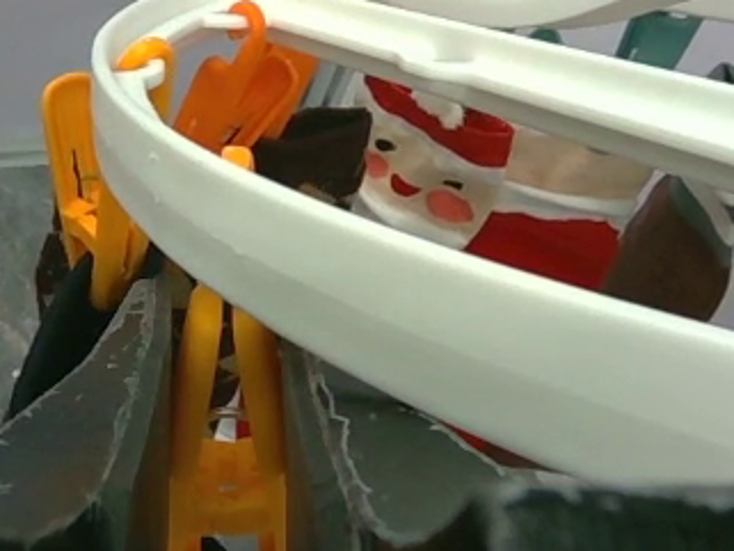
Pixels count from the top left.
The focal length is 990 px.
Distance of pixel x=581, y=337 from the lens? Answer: 9.4 cm
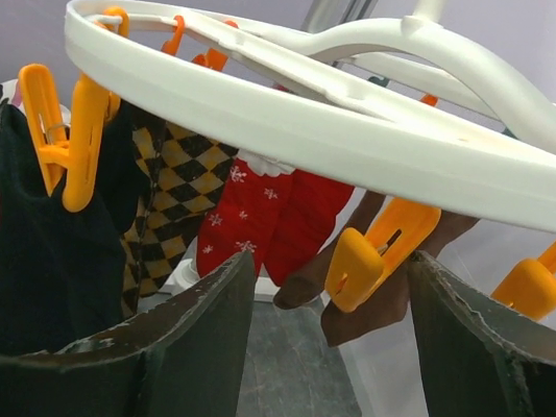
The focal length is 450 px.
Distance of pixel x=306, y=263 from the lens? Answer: 52.9 cm
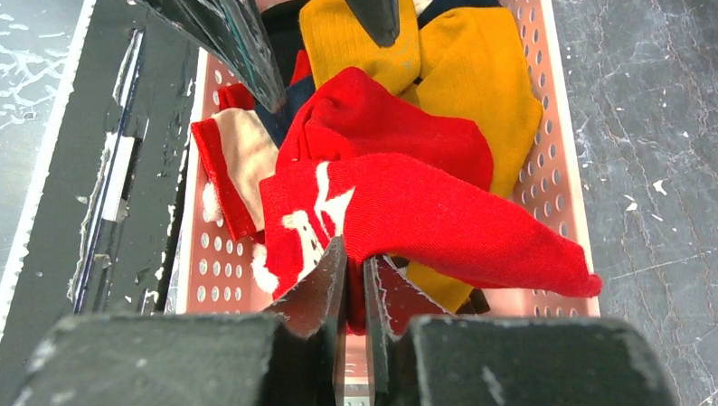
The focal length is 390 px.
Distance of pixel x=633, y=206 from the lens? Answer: 27.5 cm
